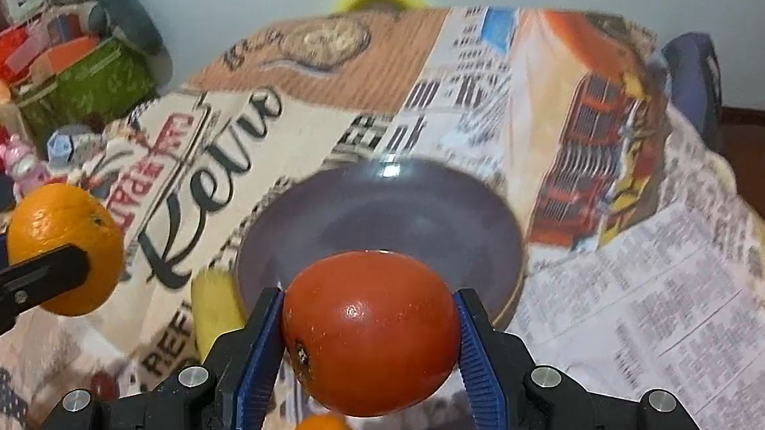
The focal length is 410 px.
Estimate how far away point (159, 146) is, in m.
0.447
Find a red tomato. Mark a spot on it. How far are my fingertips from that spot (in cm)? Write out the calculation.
Where the fingertips would meet: at (367, 313), depth ≈ 12.9 cm
Red tomato: at (371, 334), depth ≈ 9.0 cm
Forward = object depth − fingertip depth = 9.0 − 12.9 = -3.9 cm
Right of the fingertips ≈ 0.1 cm
Down from the fingertips ≈ -0.6 cm
Distance = √(forward² + right² + down²) = √((-3.9)² + 0.1² + (-0.6)²) = 3.9 cm
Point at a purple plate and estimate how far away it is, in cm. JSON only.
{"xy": [411, 219], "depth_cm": 30.1}
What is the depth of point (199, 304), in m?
0.239
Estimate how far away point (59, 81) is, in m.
1.087
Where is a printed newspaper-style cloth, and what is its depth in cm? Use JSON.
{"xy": [675, 292], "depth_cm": 20.5}
